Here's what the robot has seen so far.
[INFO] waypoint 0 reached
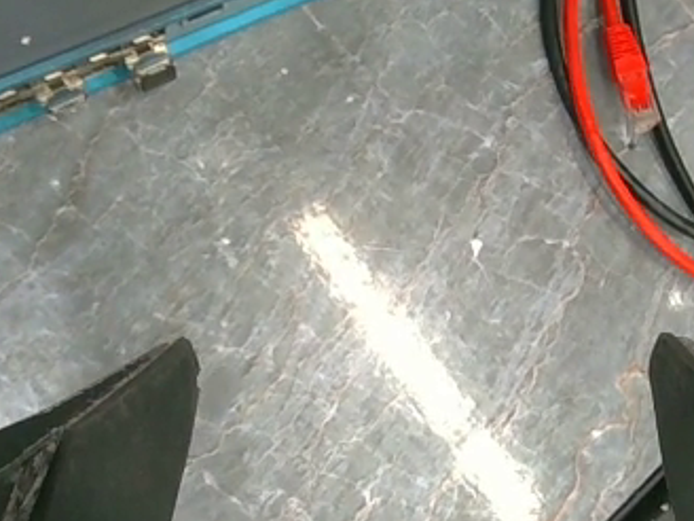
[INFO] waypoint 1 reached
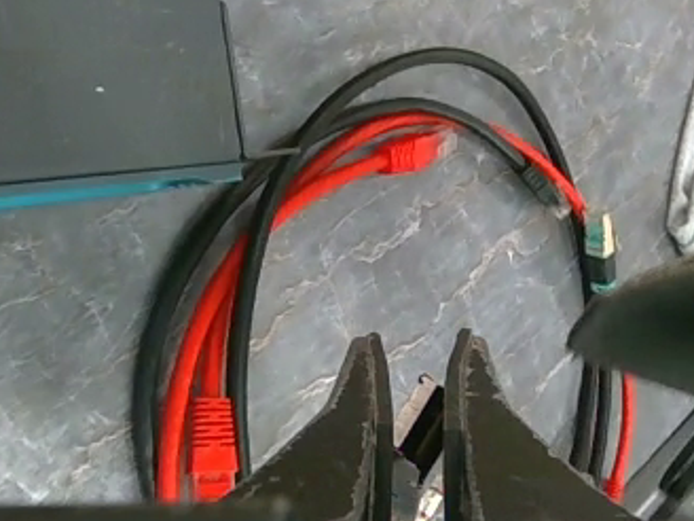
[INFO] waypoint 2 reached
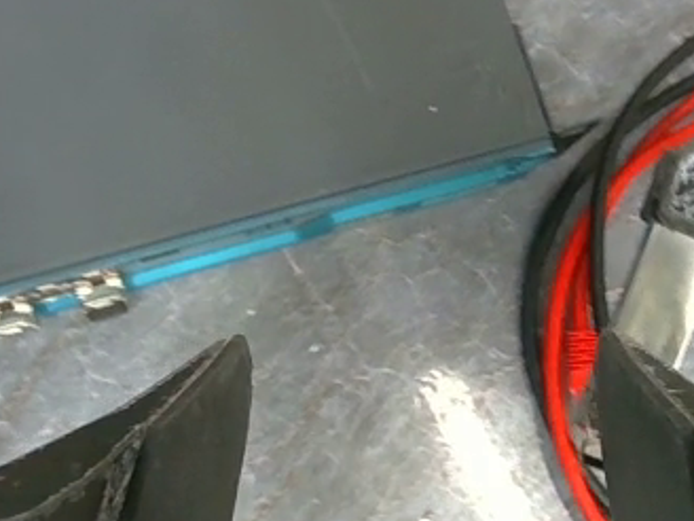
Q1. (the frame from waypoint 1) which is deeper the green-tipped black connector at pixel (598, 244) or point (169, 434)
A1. green-tipped black connector at pixel (598, 244)

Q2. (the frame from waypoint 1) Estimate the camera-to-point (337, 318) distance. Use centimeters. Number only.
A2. 29.8

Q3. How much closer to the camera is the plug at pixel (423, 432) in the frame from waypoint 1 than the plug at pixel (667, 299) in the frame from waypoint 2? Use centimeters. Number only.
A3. 4.6

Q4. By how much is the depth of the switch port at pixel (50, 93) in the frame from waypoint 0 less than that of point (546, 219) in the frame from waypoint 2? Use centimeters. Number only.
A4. 4.8

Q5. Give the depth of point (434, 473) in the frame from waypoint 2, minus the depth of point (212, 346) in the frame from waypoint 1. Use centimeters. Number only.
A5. 4.0

